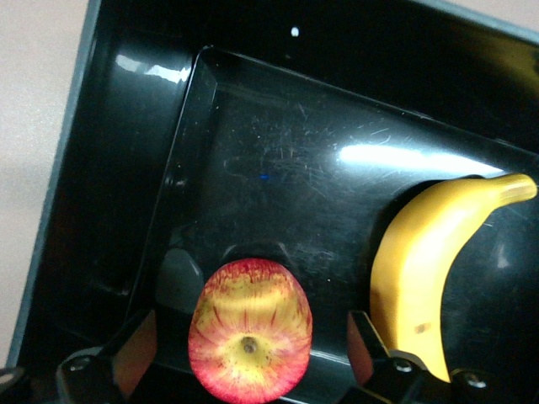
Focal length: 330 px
Question: From the camera's perspective, is 'to the left of the red-and-yellow apple' a wrong description of where the banana is?
Answer: yes

Question: To carry the banana over to the red-and-yellow apple, should the arm head toward the left side of the frame?
Answer: yes

Question: If you scatter-plot the objects' pixel coordinates on matplotlib's default y-up axes without inverting them, which of the banana or the red-and-yellow apple is plotted lower?
Answer: the banana

